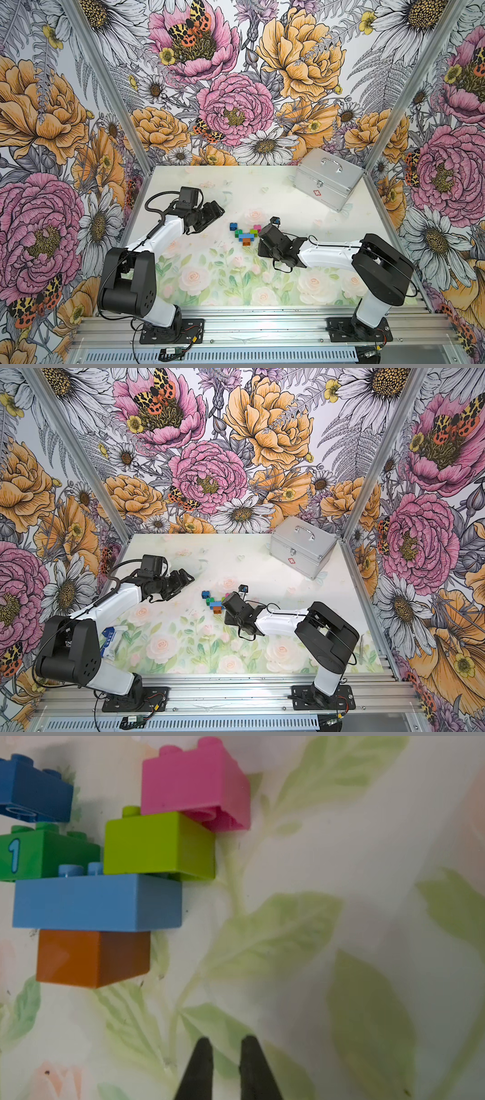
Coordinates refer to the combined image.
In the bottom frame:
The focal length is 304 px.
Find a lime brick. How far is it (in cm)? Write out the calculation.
Pixel: (159, 846)
Endpoints: (104, 839), (214, 848)
Span in the image = sqrt((214 - 104)^2 + (848 - 839)^2) = 110 px
Physical span ≈ 4.2 cm
Distance = focal length * physical span / span in the image = 304 * 4.2 / 110 = 11.6 cm
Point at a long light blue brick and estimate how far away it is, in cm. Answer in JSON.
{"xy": [98, 901], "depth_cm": 11.1}
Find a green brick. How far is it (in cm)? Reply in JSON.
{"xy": [39, 856], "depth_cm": 12.7}
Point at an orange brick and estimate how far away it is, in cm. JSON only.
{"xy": [92, 957], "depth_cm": 11.2}
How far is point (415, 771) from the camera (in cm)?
10.5
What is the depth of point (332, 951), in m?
0.110
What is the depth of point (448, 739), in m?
0.103
